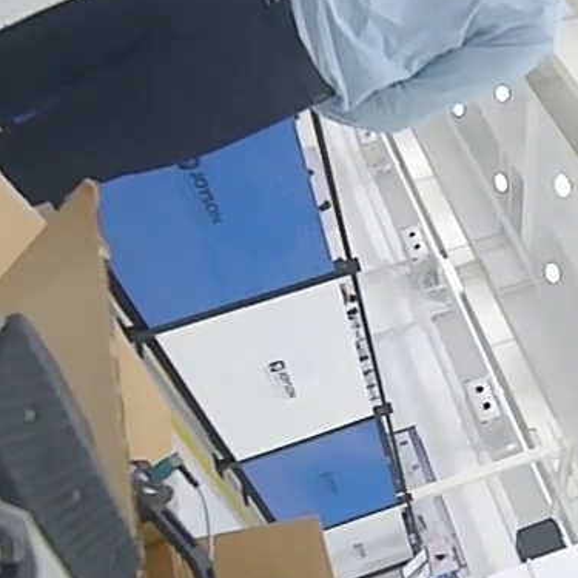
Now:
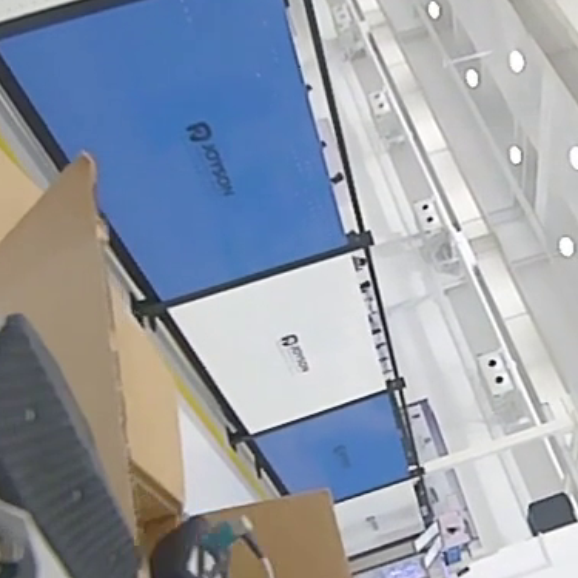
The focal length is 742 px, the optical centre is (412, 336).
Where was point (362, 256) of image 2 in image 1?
[350, 283]
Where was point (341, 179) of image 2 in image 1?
[328, 206]
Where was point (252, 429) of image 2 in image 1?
[239, 456]
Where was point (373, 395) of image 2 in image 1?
[361, 421]
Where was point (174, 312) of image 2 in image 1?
[162, 338]
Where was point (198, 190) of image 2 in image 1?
[186, 217]
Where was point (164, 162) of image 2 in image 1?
[153, 190]
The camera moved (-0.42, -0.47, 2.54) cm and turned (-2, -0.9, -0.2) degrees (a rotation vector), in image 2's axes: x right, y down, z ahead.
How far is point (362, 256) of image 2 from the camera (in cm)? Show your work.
Same point in image 1: (350, 283)
Lens distortion: small
Corrected for the turn = (350, 283) rotated by (2, 0.9, 0.2) degrees = (362, 257)
Disparity in y = 257 - 256 = 1 px, too small to triangulate
Depth: about 351.2 cm
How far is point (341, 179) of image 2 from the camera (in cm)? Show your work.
Same point in image 1: (328, 206)
Lens distortion: small
Corrected for the turn = (328, 206) rotated by (2, 0.9, 0.2) degrees = (340, 179)
Disparity in x = 340 - 341 = -1 px, too small to triangulate
Depth: about 313.3 cm
